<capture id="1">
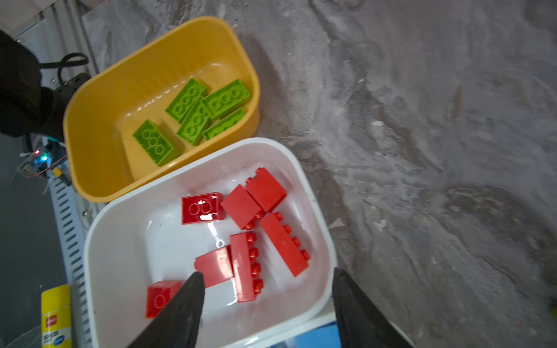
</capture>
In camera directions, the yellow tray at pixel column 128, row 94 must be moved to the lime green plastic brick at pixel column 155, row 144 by 2.2 inches right, 2.9 inches down and 1.0 inches back.
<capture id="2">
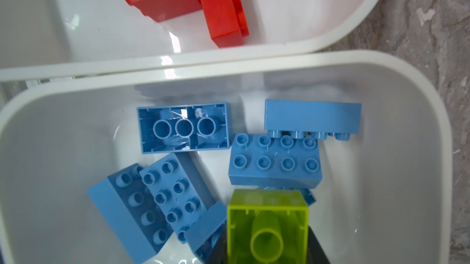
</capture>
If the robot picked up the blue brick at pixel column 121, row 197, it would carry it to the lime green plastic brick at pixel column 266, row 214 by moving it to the right in the frame.
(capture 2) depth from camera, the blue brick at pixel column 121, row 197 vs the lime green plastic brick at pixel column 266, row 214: farther
